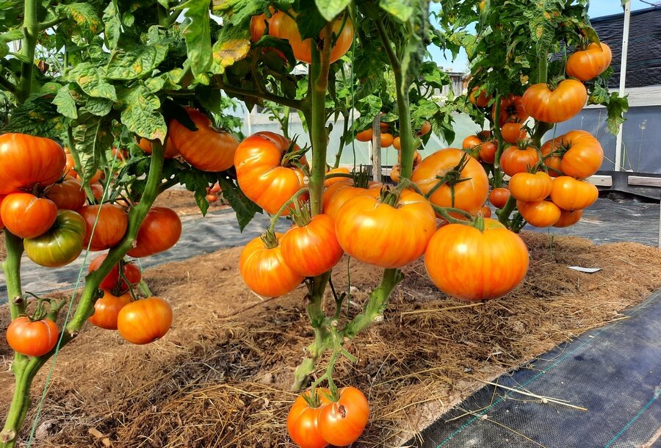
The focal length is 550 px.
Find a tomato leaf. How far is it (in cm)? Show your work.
Location: (136, 61)
Edge pixels: (106, 71), (167, 48)
Span in the image = sqrt((167 - 106)^2 + (71 - 48)^2) = 65 px
Real span ≈ 7.1 cm
Distance from the camera = focal length * real span / span in the image = 550 * 7.1 / 65 = 60.1 cm
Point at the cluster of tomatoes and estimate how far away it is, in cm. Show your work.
Location: (557, 158)
Edge pixels: (529, 222), (573, 53)
Span in the image = sqrt((573 - 529)^2 + (222 - 53)^2) = 175 px
Real span ≈ 34.2 cm
Distance from the camera = focal length * real span / span in the image = 550 * 34.2 / 175 = 107.5 cm
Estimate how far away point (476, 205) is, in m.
0.63
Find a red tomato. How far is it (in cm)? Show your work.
Location: (385, 228)
Edge pixels: (335, 230), (435, 226)
Span in the image = sqrt((435 - 335)^2 + (230 - 226)^2) = 100 px
Real span ≈ 9.8 cm
Distance from the camera = focal length * real span / span in the image = 550 * 9.8 / 100 = 53.9 cm
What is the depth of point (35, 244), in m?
0.62
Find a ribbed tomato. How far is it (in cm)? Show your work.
Location: (476, 261)
Edge pixels: (424, 259), (527, 263)
Span in the image = sqrt((527 - 424)^2 + (263 - 259)^2) = 103 px
Real span ≈ 9.9 cm
Distance from the camera = focal length * real span / span in the image = 550 * 9.9 / 103 = 52.9 cm
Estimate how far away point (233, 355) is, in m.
1.08
